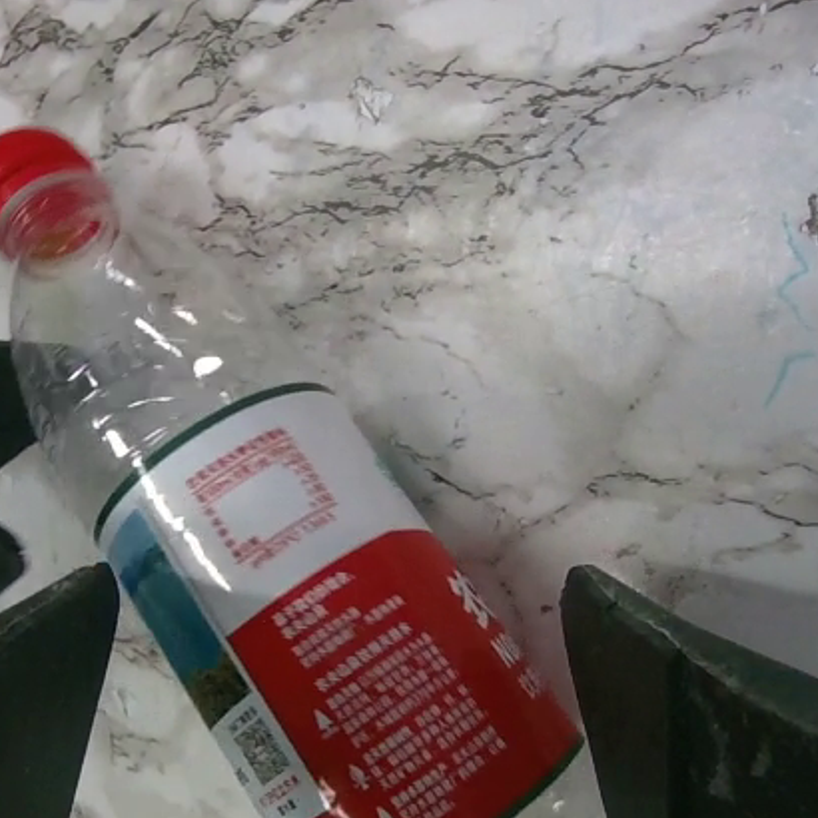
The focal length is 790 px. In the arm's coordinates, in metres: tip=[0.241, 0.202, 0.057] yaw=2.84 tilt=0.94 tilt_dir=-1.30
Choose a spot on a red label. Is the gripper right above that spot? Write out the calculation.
Red label: pixel (415, 715)
Spot straight below the gripper: (336, 585)
Gap right in the image ≈ 0.024 m
Gap up in the image ≈ -0.017 m
Image right, in the arm's axes = (cos(yaw), sin(yaw)) = (cos(2.84), sin(2.84)) = (-0.955, 0.297)
Image up, in the arm's axes = (-sin(yaw), cos(yaw)) = (-0.297, -0.955)
Move = gap right × image right + gap up × image up = 0.024 × (-0.955, 0.297) + (-0.017) × (-0.297, -0.955) = (-0.018, 0.023) m
Target = tip + move = (0.241, 0.202) + (-0.018, 0.023) = (0.223, 0.225) m
Distance to move = √((-0.018)² + 0.023²) = 0.029 m
Lined up (within 0.02 m)? 0.029 ≥ 0.02, so no
